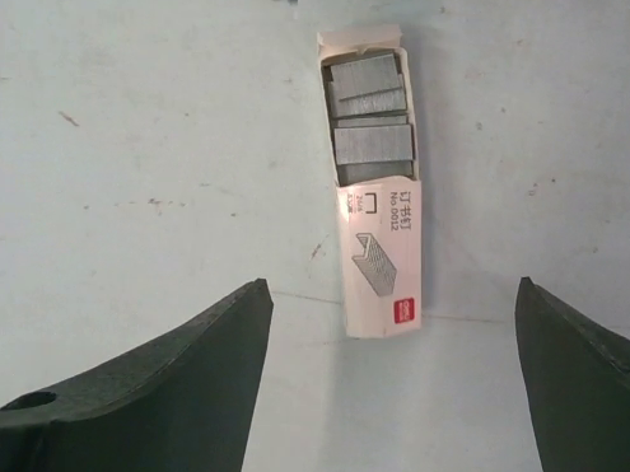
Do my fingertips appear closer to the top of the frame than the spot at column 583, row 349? yes
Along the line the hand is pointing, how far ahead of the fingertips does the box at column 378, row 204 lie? about 4.3 cm
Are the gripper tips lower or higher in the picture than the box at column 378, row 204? lower
